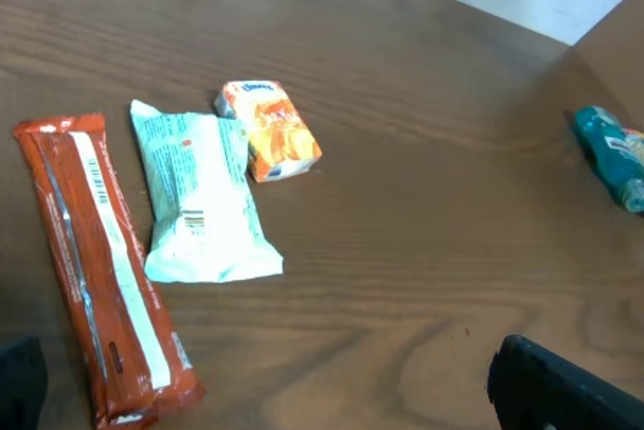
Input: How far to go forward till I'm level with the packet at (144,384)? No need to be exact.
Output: 8 centimetres
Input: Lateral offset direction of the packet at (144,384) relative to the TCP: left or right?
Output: Left
